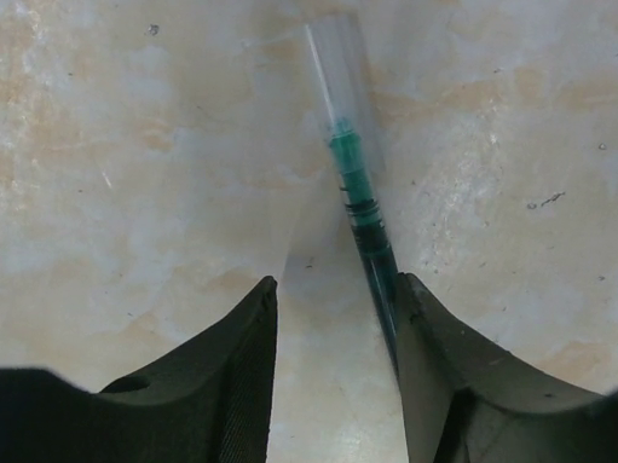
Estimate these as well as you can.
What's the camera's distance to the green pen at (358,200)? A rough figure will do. 6 in
